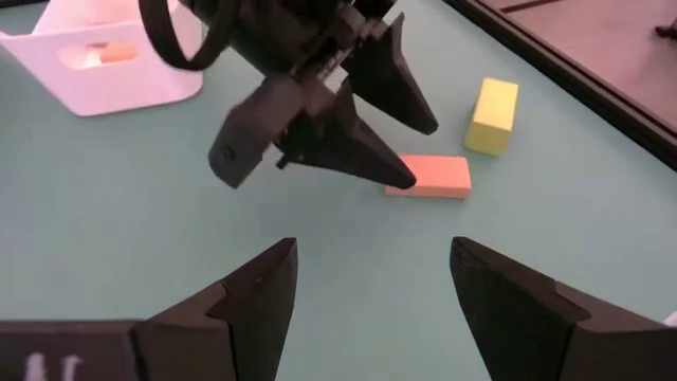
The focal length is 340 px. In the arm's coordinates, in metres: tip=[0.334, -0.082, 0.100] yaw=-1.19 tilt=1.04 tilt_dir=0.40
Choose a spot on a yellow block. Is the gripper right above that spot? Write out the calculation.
Yellow block: pixel (490, 130)
Where the gripper would land: (365, 345)
Offset right in the picture ≈ 0.103 m
Offset up in the picture ≈ 0.149 m
Picture right, in the arm's axes = (cos(yaw), sin(yaw)) = (cos(-1.19), sin(-1.19)) = (0.372, -0.928)
Picture up, in the arm's axes = (-sin(yaw), cos(yaw)) = (0.928, 0.372)
Move = offset right × picture right + offset up × picture up = 0.103 × (0.372, -0.928) + 0.149 × (0.928, 0.372) = (0.177, -0.040) m
Target = tip + move = (0.334, -0.082) + (0.177, -0.040) = (0.511, -0.122) m
Length of the move = √(0.177² + (-0.040)²) = 0.181 m
Lined up (within 0.02 m)? 0.181 ≥ 0.02, so no
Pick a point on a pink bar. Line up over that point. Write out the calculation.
Pink bar: pixel (440, 170)
Where the gripper would land: (365, 345)
Offset right in the picture ≈ 0.059 m
Offset up in the picture ≈ 0.116 m
Picture right, in the arm's axes = (cos(yaw), sin(yaw)) = (cos(-1.19), sin(-1.19)) = (0.372, -0.928)
Picture up, in the arm's axes = (-sin(yaw), cos(yaw)) = (0.928, 0.372)
Move = offset right × picture right + offset up × picture up = 0.059 × (0.372, -0.928) + 0.116 × (0.928, 0.372) = (0.130, -0.012) m
Target = tip + move = (0.334, -0.082) + (0.130, -0.012) = (0.464, -0.094) m
Length of the move = √(0.130² + (-0.012)²) = 0.131 m
Lined up before the move (within 0.02 m)? 0.131 ≥ 0.02, so no
